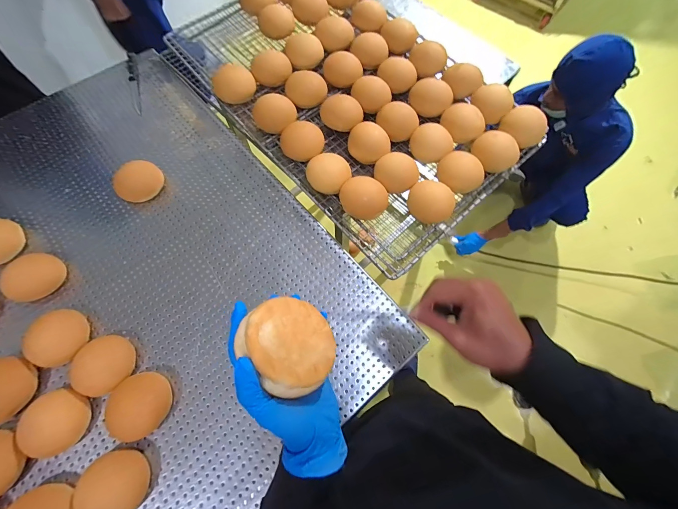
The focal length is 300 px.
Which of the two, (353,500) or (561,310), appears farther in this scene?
(561,310)

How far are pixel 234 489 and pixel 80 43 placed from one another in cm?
186.7

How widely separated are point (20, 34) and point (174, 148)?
47.06 inches

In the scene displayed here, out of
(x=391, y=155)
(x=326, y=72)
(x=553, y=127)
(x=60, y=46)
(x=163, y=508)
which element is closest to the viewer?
(x=163, y=508)

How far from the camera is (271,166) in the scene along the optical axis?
704 millimetres

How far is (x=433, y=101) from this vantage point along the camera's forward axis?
28.22 inches

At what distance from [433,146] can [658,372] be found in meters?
1.63

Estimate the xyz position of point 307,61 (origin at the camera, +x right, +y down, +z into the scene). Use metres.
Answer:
(-0.080, -0.496, 0.766)

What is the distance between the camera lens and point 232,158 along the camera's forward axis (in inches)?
28.04

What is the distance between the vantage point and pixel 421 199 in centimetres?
60.8

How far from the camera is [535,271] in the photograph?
1.47 m

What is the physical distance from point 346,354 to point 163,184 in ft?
1.82

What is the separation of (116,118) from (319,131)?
53.3 centimetres

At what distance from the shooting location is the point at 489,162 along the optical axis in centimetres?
70.0

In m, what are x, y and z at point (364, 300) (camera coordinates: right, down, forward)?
(0.051, 0.091, 0.596)

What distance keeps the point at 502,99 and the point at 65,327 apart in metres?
1.02

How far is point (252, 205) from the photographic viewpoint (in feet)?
2.20

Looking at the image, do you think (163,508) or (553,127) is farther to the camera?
(553,127)

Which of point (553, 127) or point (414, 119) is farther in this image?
point (553, 127)

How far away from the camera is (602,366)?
55.13 inches

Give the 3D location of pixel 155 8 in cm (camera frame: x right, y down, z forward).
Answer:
(-75.3, -100.9, 123.4)

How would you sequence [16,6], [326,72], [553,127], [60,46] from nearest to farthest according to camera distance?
[326,72]
[553,127]
[16,6]
[60,46]

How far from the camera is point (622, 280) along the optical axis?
134.0cm
